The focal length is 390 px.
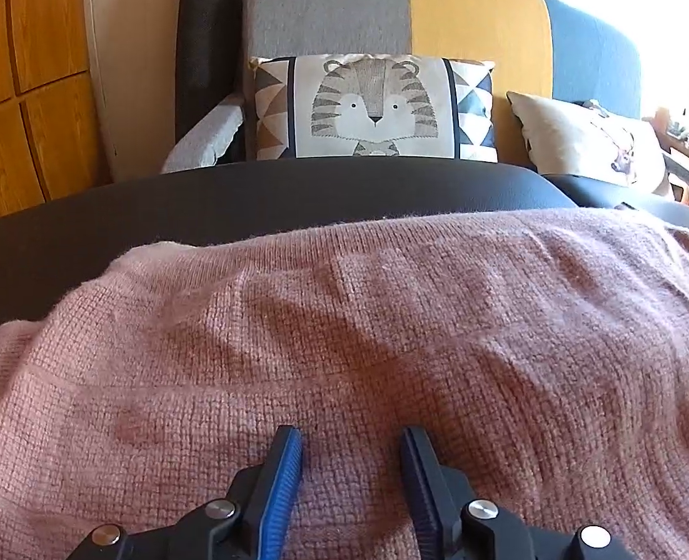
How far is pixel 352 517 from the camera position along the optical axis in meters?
0.10

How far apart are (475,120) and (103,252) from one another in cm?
72.2

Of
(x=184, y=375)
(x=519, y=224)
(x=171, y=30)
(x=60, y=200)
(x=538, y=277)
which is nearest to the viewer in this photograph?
(x=184, y=375)

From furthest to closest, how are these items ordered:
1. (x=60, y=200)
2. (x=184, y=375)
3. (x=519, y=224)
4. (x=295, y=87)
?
(x=295, y=87) > (x=60, y=200) > (x=519, y=224) > (x=184, y=375)

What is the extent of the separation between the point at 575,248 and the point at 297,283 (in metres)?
0.15

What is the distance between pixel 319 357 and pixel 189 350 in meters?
0.05

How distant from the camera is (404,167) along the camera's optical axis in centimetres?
36.5

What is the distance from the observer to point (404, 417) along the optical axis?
11.6 centimetres

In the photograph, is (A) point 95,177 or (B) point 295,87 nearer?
(B) point 295,87

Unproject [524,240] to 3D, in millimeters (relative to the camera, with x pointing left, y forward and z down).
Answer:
(-92, 185, -22)

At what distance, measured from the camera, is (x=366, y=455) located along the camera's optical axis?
110 mm

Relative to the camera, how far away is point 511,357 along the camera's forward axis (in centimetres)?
12.2

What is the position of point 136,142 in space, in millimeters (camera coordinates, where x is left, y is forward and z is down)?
(635, 1030, -448)

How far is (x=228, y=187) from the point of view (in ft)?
1.10

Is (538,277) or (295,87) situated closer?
(538,277)

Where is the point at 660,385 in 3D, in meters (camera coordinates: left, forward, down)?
(-0.126, 0.112, 0.037)

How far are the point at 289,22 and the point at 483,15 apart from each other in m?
0.45

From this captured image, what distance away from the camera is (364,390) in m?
0.13

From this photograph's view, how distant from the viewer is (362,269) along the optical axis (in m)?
0.17

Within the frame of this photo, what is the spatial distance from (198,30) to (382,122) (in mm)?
510

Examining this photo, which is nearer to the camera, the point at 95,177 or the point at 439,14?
the point at 439,14

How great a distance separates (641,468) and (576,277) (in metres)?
0.10

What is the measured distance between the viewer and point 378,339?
5.46 inches
